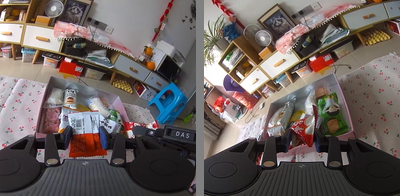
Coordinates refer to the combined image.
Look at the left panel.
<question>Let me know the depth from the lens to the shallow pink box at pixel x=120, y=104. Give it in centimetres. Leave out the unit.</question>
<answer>37.4</answer>
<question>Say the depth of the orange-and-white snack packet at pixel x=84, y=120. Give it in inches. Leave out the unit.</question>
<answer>6.0</answer>
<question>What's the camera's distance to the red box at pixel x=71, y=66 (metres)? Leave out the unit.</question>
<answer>1.034</answer>
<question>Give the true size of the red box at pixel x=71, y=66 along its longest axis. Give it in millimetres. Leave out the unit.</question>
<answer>229</answer>
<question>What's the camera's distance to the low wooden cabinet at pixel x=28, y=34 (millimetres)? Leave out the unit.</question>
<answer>764</answer>
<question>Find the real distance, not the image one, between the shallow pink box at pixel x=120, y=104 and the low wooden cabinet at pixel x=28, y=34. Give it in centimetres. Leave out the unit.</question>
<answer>94.3</answer>
